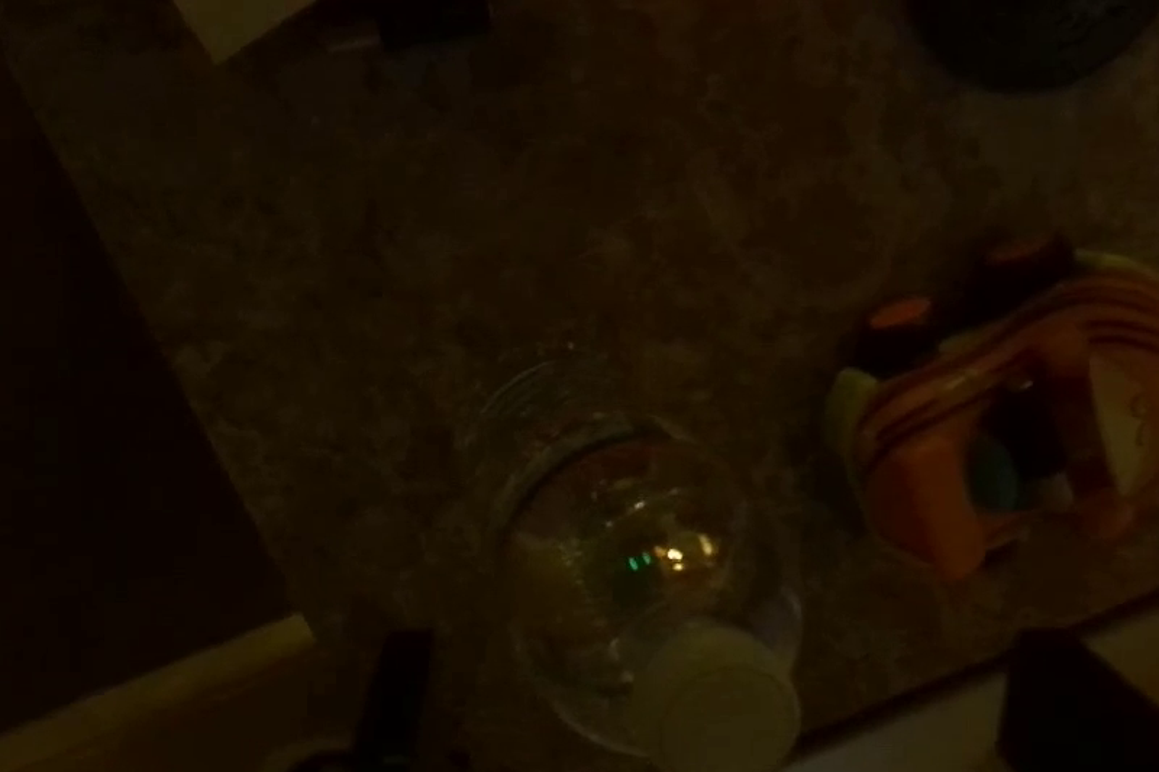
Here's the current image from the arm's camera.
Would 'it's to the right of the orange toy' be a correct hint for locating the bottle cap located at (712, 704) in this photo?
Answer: No.
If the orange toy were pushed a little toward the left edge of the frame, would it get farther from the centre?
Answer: No.
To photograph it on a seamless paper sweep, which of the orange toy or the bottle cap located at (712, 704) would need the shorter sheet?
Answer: The bottle cap.
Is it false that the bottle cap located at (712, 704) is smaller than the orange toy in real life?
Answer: No.
